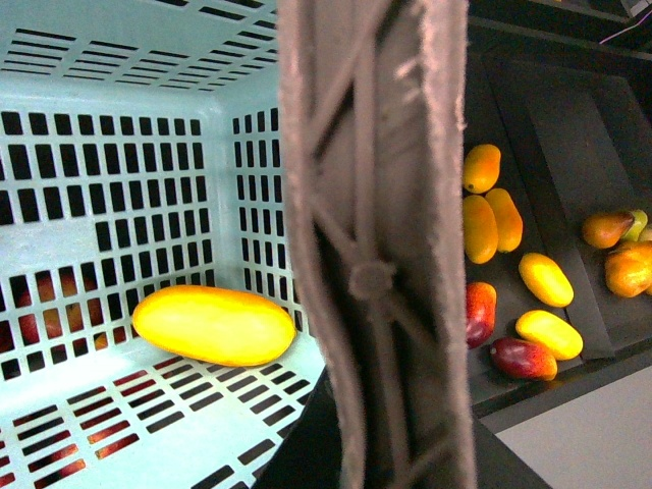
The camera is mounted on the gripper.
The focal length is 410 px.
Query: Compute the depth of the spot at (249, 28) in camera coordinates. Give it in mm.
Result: 195
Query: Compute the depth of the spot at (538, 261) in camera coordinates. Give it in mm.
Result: 688
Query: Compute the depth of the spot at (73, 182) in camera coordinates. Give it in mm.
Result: 272
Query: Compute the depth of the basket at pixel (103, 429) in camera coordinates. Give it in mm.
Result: 250
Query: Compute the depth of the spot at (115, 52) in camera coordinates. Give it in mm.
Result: 211
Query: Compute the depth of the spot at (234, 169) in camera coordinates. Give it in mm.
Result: 325
